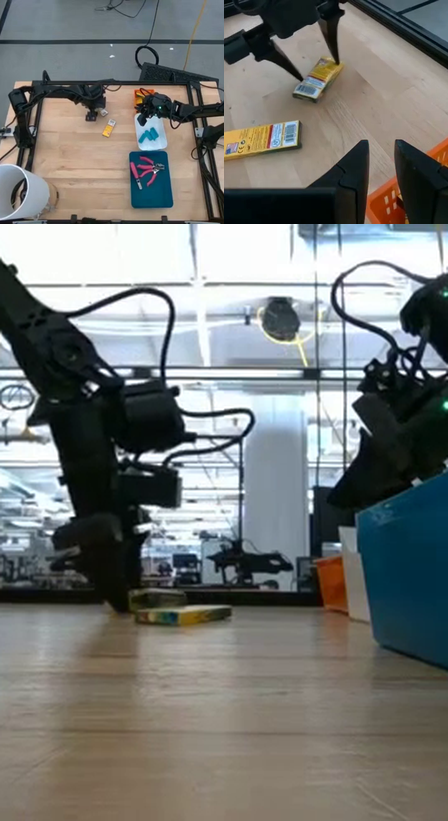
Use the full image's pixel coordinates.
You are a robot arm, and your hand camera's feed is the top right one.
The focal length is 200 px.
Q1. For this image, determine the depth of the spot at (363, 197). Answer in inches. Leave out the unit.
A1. 2.9

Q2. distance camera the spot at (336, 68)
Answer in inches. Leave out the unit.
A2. 12.1

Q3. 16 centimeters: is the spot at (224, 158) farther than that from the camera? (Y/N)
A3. Y

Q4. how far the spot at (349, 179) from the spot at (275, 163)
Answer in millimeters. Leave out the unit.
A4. 191

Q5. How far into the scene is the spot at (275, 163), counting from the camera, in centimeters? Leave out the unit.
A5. 23.6

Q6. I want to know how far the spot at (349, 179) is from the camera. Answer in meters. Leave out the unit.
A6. 0.063

